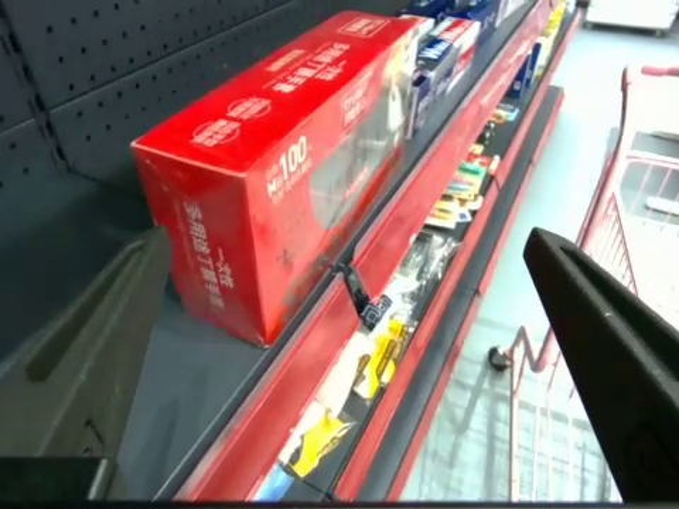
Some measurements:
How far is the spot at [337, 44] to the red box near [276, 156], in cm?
13.6
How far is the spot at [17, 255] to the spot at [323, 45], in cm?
27.0
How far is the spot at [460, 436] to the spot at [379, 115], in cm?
110.8
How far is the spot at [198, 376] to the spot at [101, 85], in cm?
36.8
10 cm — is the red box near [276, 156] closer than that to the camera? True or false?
false
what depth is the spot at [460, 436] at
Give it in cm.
123.5
